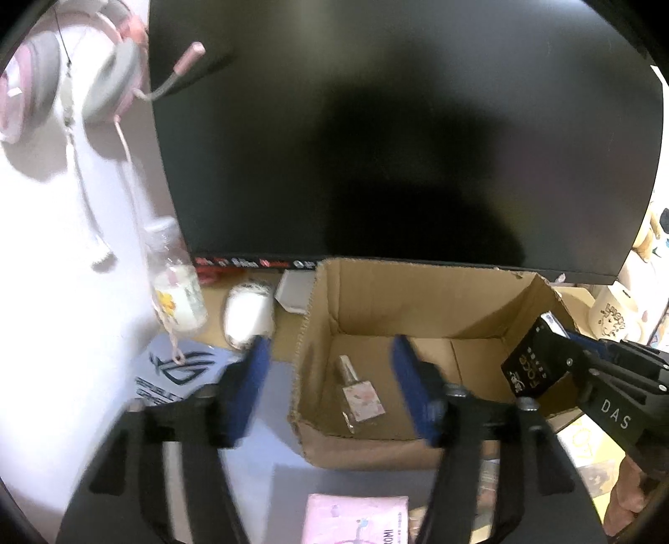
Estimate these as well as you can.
Does the gap between the lens and the small plastic bottle @ x=178, y=285 exceed 0.6 m?
A: Yes
B: No
B: No
What's the distance to the thin black packet @ x=529, y=368 from the camera position?
A: 0.51 m
B: 0.27 m
C: 0.14 m
C: 0.14 m
For this photo, is the white mouse @ x=248, y=309 or the open cardboard box @ x=430, y=293 closer to the camera?
A: the white mouse
B: the open cardboard box
B: the open cardboard box
Distance of the spot at pixel x=229, y=85 from the lens?
A: 0.14 m
B: 0.07 m
A: 0.14 m
Is the spot at pixel x=376, y=317 or the spot at pixel x=305, y=217 the nearer one?
A: the spot at pixel x=376, y=317
B: the spot at pixel x=305, y=217
B: the spot at pixel x=305, y=217
So how far away from us is the spot at pixel x=399, y=271 in this picture?
A: 0.12 m
B: 0.22 m
B: 0.22 m
Depth of the spot at pixel x=425, y=142 from the viewer?
A: 0.06 m
B: 0.10 m
C: 0.17 m
D: 0.04 m
C: 0.17 m
